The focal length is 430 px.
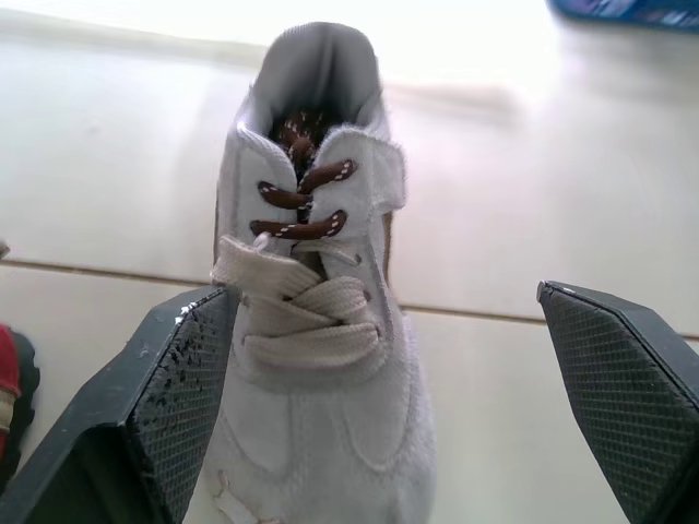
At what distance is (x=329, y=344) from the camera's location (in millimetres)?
120

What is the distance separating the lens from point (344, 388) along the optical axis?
131 millimetres

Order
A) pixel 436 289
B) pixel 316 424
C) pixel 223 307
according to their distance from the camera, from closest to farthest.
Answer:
pixel 223 307, pixel 316 424, pixel 436 289

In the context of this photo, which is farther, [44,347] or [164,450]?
[44,347]

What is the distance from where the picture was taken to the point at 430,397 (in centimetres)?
16.0

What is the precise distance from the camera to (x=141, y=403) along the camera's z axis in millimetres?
59

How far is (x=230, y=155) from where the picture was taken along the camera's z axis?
0.124 meters

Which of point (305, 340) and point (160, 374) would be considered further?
point (305, 340)

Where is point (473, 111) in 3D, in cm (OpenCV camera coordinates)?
(6.6, -8.1, 23.5)

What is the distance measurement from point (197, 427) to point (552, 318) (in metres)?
0.078

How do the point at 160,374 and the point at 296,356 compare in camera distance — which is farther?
the point at 296,356

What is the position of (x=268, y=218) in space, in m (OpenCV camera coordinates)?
(-0.024, -0.012, 0.123)

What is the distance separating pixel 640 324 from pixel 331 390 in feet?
0.281

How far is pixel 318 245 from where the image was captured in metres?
0.121

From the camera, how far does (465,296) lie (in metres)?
0.187

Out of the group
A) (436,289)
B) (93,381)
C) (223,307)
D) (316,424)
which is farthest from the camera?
(436,289)

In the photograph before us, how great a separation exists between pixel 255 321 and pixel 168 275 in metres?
0.072

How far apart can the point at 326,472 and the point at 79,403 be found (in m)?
0.093

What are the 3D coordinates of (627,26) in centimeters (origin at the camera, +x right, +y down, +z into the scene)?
(18.9, -16.1, 29.5)

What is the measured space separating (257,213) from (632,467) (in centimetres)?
10.2

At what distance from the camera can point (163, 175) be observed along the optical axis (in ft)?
0.619

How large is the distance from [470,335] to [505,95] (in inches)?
5.80

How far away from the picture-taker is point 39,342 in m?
0.154
